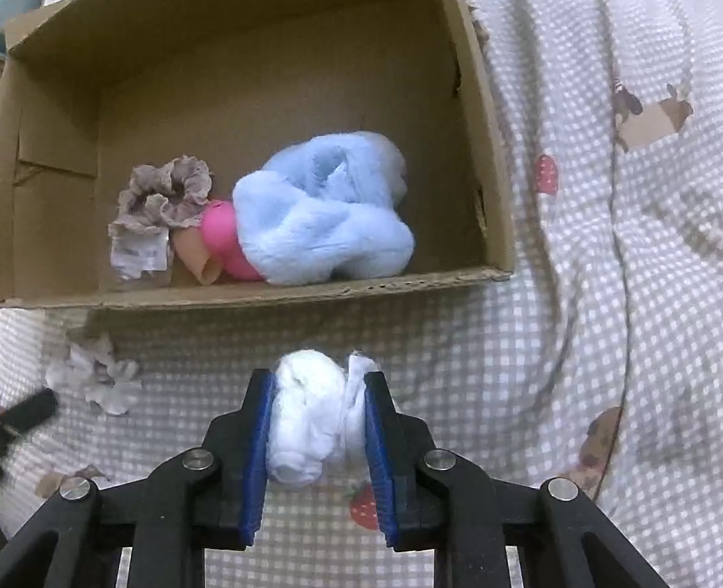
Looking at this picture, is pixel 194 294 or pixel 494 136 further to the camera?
pixel 194 294

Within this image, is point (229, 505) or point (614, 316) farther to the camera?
point (614, 316)

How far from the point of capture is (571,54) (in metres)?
0.214

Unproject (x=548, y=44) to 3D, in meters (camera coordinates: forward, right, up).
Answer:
(0.214, 0.130, 0.164)

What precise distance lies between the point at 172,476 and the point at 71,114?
0.308 metres

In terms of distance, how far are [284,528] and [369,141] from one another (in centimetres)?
18.8

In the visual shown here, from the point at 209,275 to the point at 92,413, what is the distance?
5.26 inches

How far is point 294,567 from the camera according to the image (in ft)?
0.546

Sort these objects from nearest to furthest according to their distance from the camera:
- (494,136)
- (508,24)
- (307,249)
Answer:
(494,136) < (307,249) < (508,24)

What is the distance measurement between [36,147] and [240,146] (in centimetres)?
15.6

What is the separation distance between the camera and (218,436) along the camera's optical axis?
3.42 inches

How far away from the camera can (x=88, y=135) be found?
10.16 inches

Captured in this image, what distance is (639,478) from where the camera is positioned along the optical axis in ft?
0.472

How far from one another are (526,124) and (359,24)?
12.1cm

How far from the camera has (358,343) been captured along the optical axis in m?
0.195

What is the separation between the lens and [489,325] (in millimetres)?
180

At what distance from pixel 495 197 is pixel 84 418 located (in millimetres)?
283

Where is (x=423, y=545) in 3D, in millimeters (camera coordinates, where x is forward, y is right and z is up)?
(68, 13, -48)

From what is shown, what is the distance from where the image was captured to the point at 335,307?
20.3 cm

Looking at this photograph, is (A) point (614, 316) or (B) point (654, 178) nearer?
(A) point (614, 316)

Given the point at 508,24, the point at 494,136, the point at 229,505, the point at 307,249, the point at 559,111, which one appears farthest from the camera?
the point at 508,24

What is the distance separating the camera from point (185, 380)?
21.6cm

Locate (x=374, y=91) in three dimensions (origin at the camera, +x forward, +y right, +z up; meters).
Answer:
(0.220, 0.010, 0.119)
